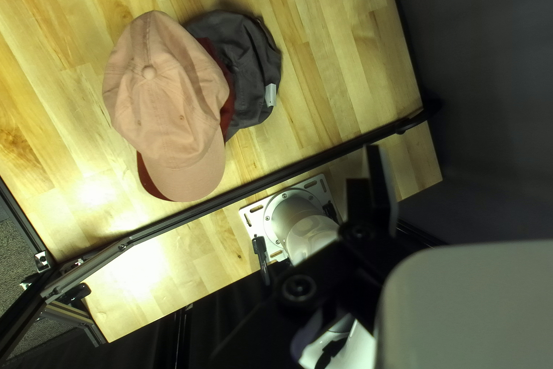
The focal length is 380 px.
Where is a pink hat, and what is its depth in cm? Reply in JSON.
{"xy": [164, 81], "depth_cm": 52.2}
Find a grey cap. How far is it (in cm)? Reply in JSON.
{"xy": [238, 36], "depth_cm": 61.5}
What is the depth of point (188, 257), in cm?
71.5
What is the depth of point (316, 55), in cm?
72.0
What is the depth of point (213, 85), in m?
0.549
